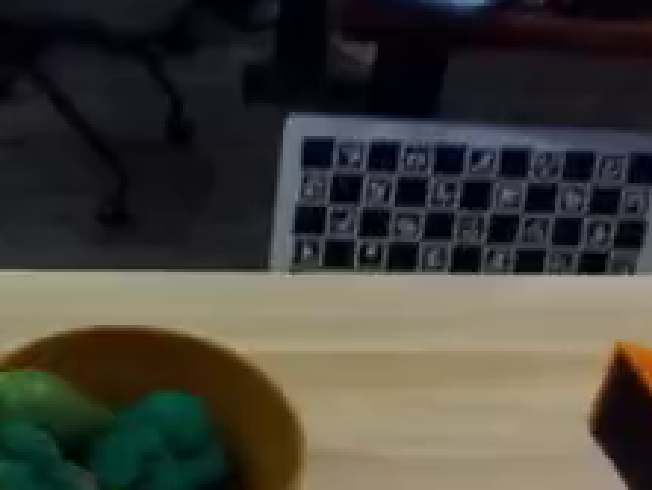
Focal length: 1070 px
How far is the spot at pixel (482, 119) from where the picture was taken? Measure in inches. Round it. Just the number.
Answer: 135
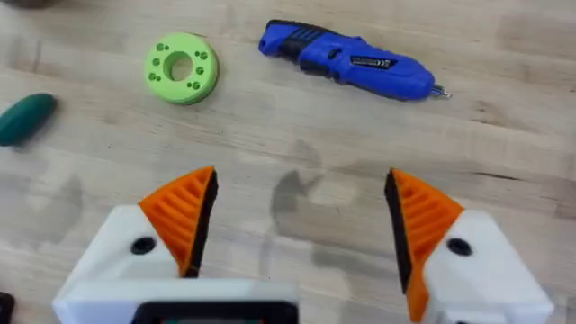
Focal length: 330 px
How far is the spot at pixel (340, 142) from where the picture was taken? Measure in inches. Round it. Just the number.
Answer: 16
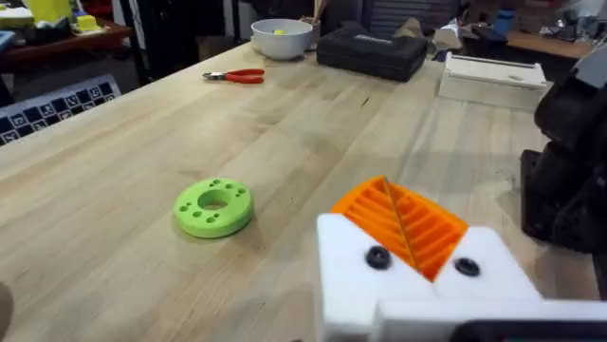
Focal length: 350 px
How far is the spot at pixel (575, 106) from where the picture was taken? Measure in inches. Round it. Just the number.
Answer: 14
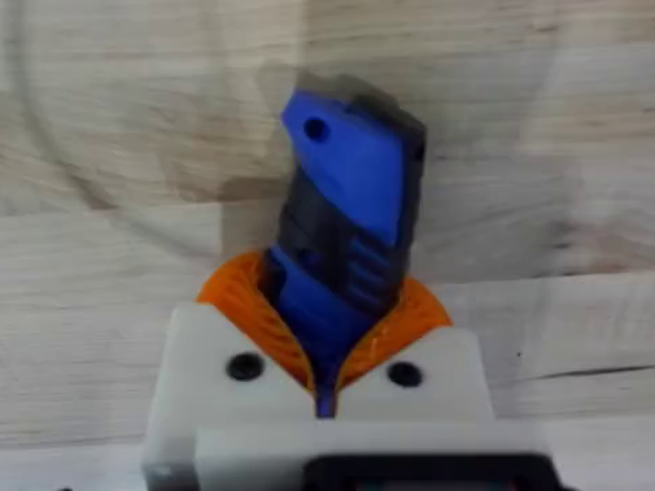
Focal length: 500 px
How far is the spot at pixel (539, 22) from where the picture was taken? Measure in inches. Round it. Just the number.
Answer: 6
